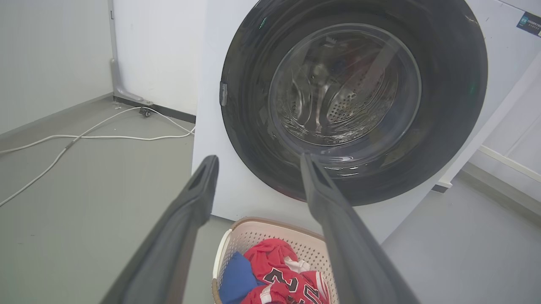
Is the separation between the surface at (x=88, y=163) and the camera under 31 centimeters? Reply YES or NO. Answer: NO
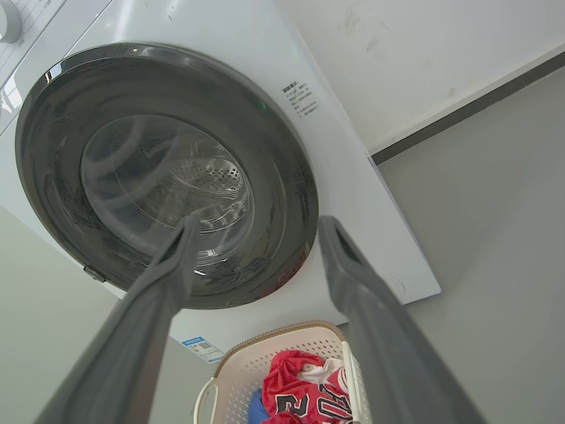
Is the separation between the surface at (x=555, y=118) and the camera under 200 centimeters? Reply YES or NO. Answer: YES
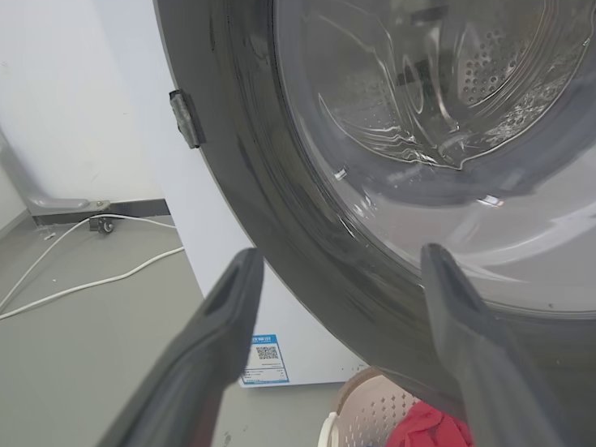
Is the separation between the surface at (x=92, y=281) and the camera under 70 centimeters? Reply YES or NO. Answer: NO
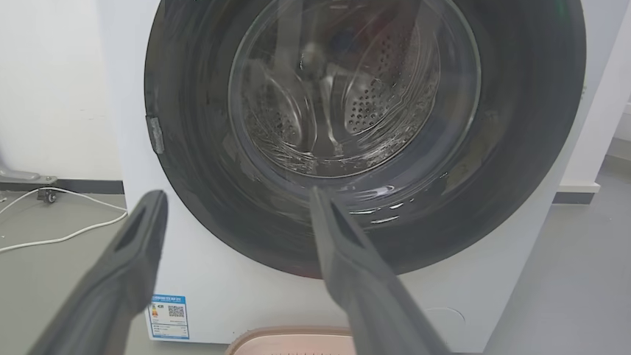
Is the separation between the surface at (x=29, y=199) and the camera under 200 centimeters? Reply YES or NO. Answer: YES
